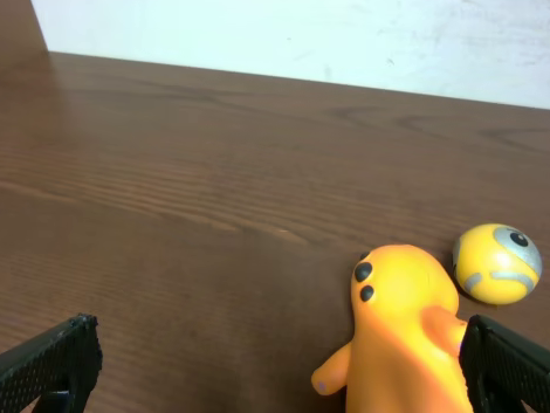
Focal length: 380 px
My fingers reach the orange toy once I move 6.1 cm right, 8.3 cm down and 6.3 cm forward.
The sideways correction needed to align the end effector with the yellow ball is 14.9 cm right.
